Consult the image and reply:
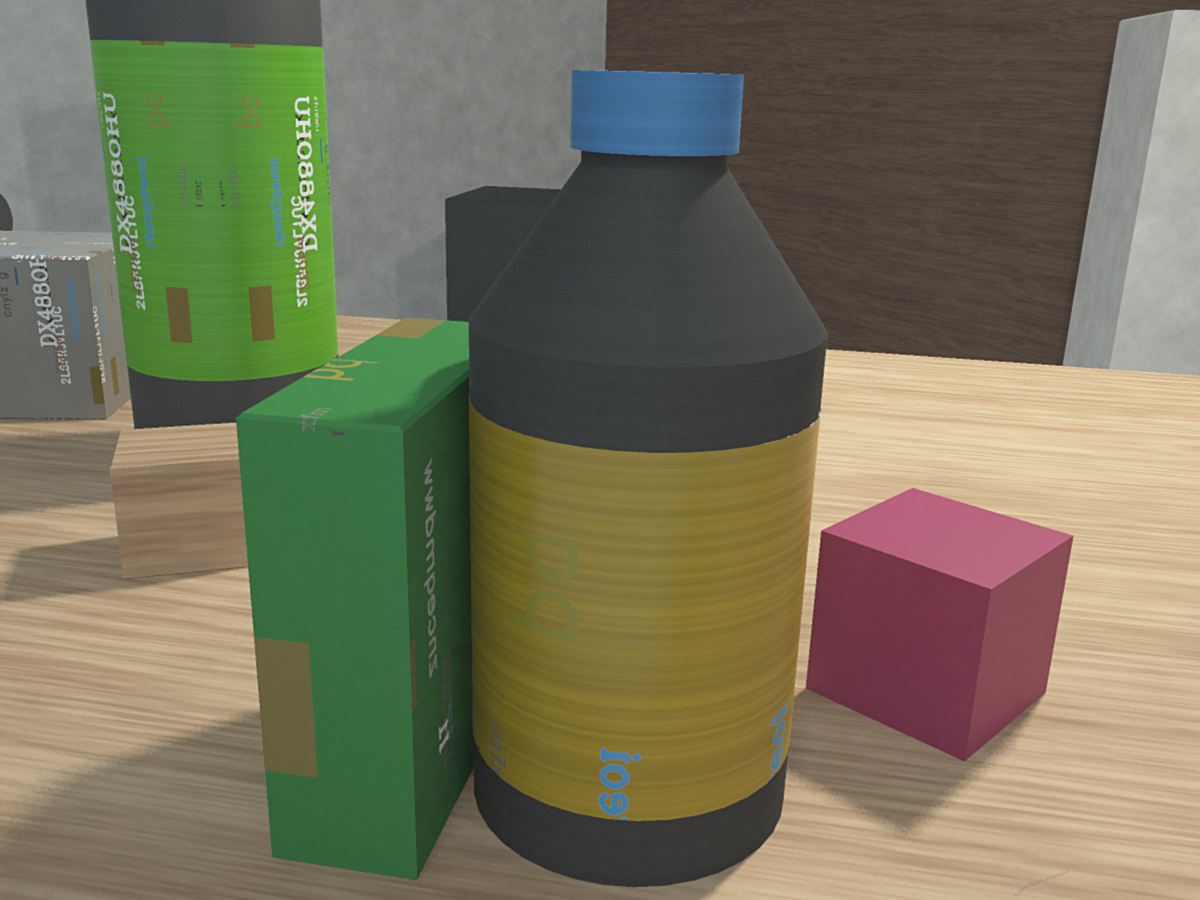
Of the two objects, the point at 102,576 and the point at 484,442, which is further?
the point at 102,576

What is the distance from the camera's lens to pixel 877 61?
2.78 meters

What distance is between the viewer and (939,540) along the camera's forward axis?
262mm

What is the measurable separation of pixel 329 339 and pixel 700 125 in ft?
0.84

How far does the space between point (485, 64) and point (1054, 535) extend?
11.163ft

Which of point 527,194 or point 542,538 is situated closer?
point 542,538

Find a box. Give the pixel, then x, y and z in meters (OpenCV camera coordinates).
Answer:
(364, 598), at (-0.041, 0.026, 0.192)

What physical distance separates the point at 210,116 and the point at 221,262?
47 millimetres

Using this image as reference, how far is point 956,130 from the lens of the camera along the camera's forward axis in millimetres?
2631

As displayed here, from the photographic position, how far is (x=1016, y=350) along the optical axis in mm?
2601

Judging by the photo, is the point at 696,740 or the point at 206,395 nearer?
the point at 696,740

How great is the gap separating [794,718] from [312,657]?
122 millimetres

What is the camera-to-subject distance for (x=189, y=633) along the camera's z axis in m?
0.30

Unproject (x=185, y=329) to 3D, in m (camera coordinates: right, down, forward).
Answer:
(-0.141, -0.041, 0.380)

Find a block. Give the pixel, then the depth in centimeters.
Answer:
(936, 617), 24.9 centimeters

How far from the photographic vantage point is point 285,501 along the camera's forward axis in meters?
0.19

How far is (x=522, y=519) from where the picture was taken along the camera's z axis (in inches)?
7.66

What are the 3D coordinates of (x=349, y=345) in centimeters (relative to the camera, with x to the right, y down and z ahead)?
(-13.6, -5.7, 60.5)

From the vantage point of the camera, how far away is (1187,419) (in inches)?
20.22
